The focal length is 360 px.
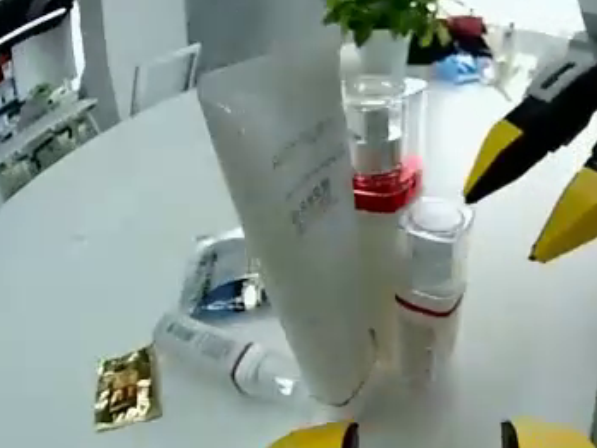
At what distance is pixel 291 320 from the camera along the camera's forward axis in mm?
129

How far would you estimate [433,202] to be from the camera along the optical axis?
0.14 metres

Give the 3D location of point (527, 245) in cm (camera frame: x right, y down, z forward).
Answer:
(20.4, 1.6, 27.8)

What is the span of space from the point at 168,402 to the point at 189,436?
0.03 meters

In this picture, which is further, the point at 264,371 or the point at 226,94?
the point at 264,371

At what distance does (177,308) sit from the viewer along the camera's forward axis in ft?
0.96

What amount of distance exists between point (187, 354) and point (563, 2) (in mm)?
2345

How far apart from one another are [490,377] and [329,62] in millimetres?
199

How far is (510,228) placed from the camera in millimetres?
302

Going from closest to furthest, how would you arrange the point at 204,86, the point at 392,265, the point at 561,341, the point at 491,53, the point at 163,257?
1. the point at 204,86
2. the point at 392,265
3. the point at 561,341
4. the point at 163,257
5. the point at 491,53

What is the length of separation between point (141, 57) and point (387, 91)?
108.42 inches

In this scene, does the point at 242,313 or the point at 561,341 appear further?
the point at 242,313

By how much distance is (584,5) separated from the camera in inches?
4.71

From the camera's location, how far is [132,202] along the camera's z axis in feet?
1.58

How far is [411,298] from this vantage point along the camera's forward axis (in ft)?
0.47

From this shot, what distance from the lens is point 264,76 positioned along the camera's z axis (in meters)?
0.09

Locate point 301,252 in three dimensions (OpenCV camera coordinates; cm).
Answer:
(0.1, 0.9, 11.1)

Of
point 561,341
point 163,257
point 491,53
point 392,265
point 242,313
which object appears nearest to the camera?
point 392,265

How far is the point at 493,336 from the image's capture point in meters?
0.21

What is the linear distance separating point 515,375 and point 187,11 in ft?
12.01

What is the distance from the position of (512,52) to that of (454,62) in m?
0.79

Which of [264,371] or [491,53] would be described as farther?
[491,53]

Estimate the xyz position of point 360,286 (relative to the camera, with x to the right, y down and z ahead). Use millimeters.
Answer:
(26, 26, 150)
